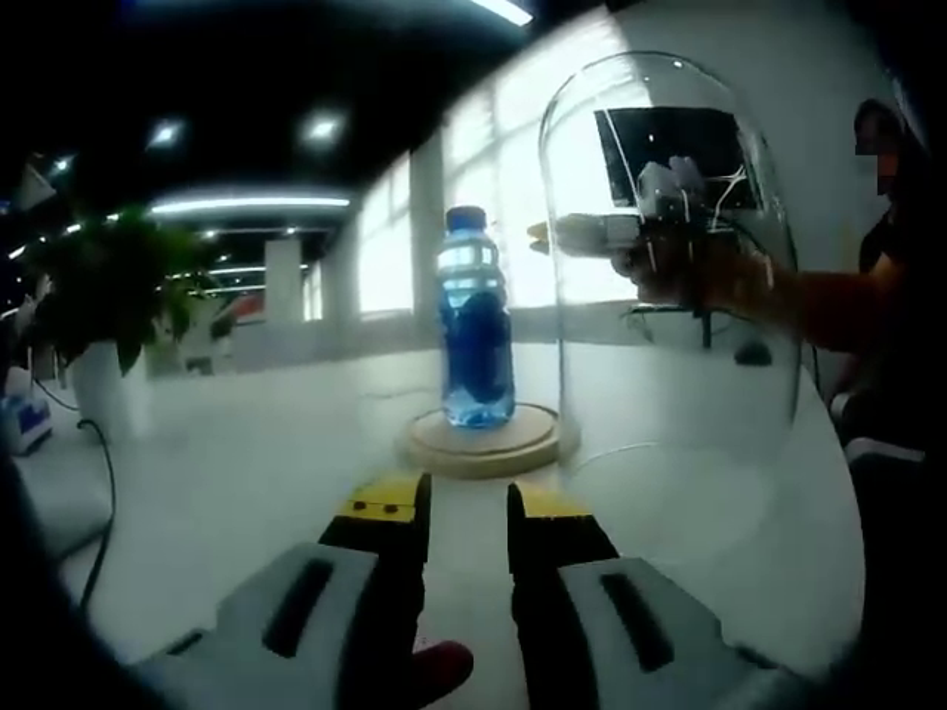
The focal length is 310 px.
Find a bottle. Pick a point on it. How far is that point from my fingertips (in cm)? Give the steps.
Where the fingertips would meet: at (474, 464), depth ≈ 12.4 cm
Bottle: at (478, 400), depth ≈ 27.8 cm
Ahead = object depth − fingertip depth = 27.8 − 12.4 = 15.4 cm
Right of the fingertips ≈ 0.0 cm
Down from the fingertips ≈ 0.0 cm
Distance = √(ahead² + right² + down²) = √(15.4² + 0.0² + 0.0²) = 15.4 cm
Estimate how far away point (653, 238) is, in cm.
25.3
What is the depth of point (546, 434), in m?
0.258
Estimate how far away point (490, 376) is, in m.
0.276
